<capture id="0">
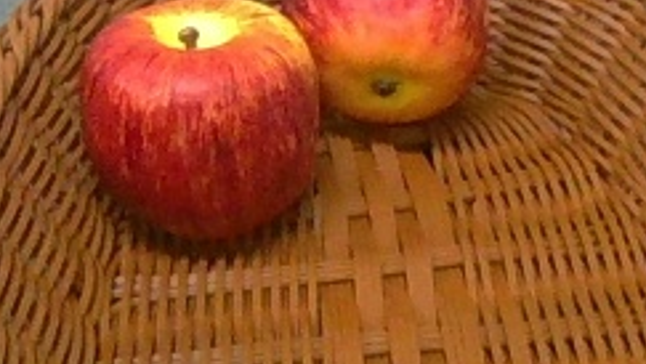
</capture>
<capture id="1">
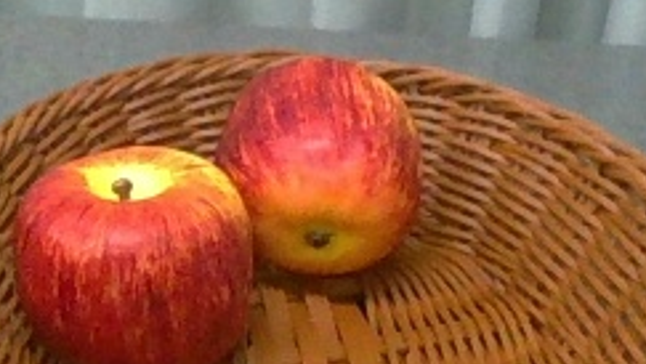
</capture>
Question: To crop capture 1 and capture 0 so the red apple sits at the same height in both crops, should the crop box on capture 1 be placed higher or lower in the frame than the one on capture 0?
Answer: Lower.

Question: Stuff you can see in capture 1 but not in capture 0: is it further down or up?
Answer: Up.

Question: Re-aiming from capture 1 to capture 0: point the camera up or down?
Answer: Down.

